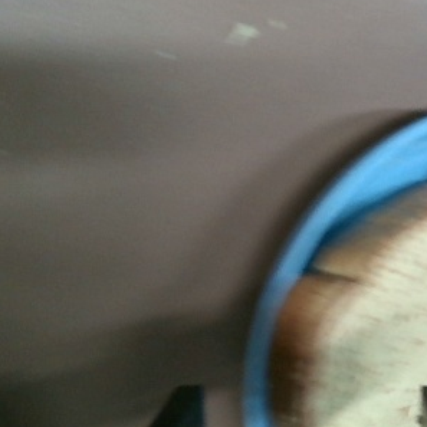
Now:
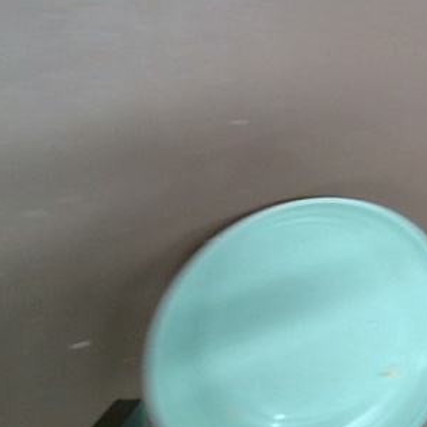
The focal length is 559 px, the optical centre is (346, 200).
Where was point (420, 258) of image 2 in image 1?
out of view
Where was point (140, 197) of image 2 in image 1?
out of view
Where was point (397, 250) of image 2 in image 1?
out of view
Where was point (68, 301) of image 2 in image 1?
out of view
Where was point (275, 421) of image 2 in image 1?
out of view
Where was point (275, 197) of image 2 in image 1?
out of view
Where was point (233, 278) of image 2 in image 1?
out of view
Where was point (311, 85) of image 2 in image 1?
out of view
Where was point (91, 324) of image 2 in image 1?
out of view
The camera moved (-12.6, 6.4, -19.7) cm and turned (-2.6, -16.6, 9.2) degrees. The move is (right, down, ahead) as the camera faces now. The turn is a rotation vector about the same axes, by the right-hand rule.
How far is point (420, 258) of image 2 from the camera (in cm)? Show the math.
In image 1: out of view, so can't triangulate
Depth by eye: about 36.5 cm
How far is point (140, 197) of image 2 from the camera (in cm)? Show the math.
In image 1: out of view, so can't triangulate
Depth by eye: about 30.7 cm
